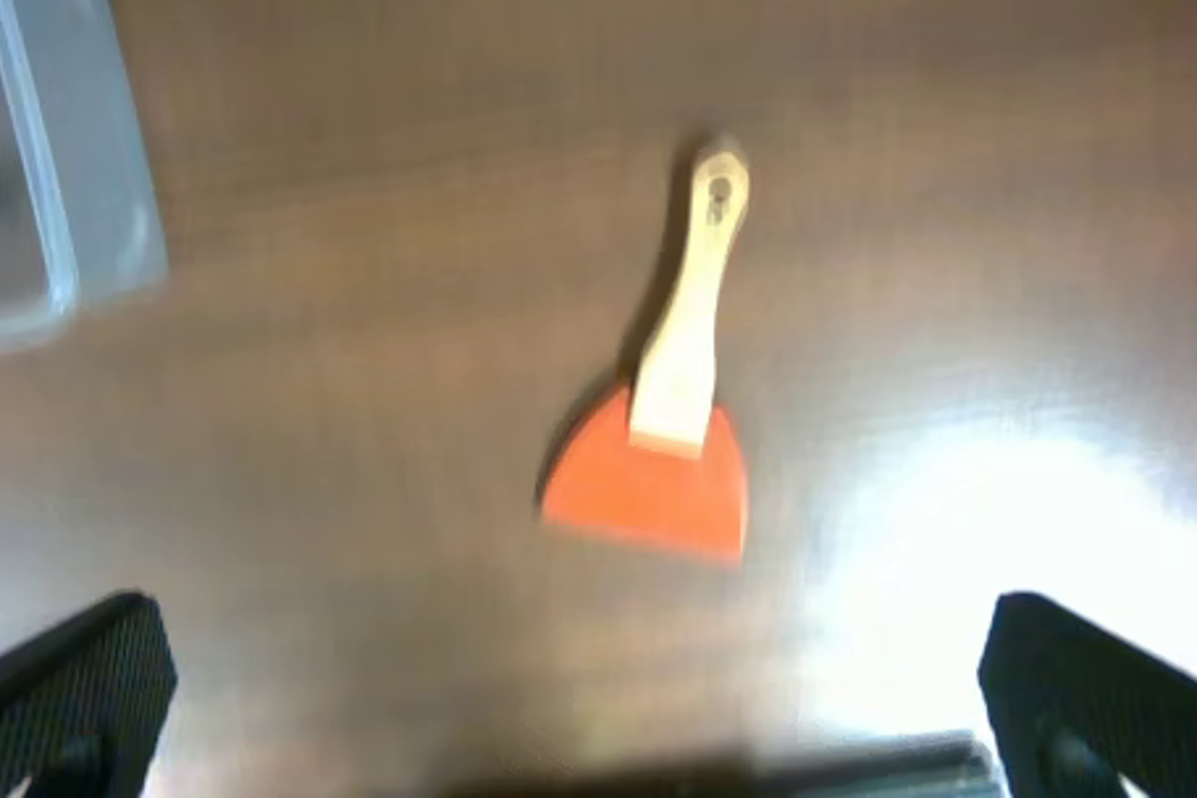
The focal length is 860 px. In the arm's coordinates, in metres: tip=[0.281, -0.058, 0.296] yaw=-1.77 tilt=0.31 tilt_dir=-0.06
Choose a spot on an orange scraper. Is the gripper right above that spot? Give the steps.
Orange scraper: at (644, 486)
Where the gripper would land: (598, 320)
Offset right in the image ≈ 0.023 m
Offset up in the image ≈ -0.079 m
Image right, in the arm's axes = (cos(yaw), sin(yaw)) = (cos(-1.77), sin(-1.77)) = (-0.198, -0.980)
Image up, in the arm's axes = (-sin(yaw), cos(yaw)) = (0.980, -0.198)
Move = offset right × image right + offset up × image up = 0.023 × (-0.198, -0.980) + (-0.079) × (0.980, -0.198) = (-0.082, -0.007) m
New position = tip + move = (0.281, -0.058) + (-0.082, -0.007) = (0.199, -0.065) m
Distance to move = √((-0.082)² + (-0.007)²) = 0.082 m
Lined up (within 0.02 m)? 0.082 ≥ 0.02, so no
